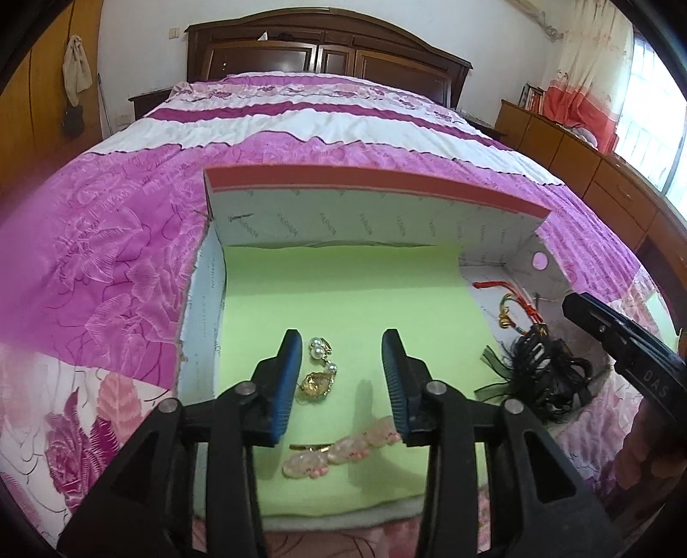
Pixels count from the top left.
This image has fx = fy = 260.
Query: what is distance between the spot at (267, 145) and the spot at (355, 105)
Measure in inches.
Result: 23.0 inches
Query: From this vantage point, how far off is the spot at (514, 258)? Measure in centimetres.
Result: 22.2 centimetres
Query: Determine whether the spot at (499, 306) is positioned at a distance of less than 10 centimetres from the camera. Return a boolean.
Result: false
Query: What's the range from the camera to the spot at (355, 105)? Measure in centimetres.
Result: 75.2 centimetres
